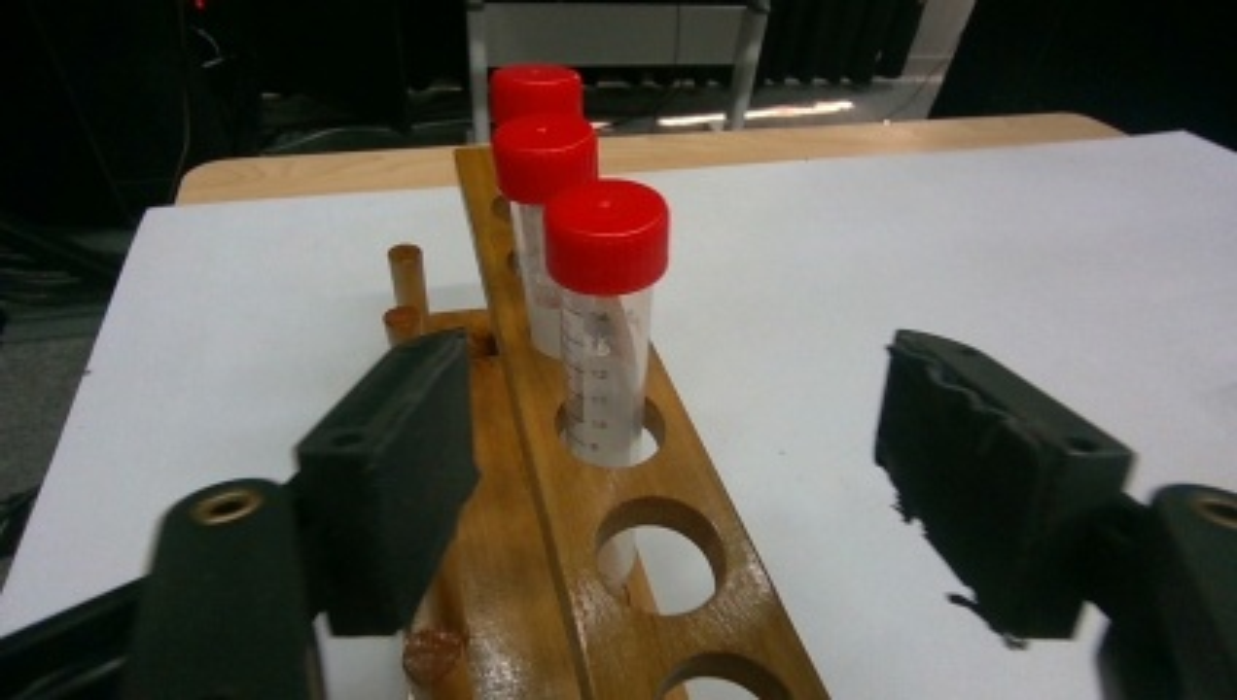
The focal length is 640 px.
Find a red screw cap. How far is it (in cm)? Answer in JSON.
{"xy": [535, 88], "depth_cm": 14.0}
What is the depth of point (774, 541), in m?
0.212
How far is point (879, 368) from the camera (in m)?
0.284
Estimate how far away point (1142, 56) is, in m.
1.081
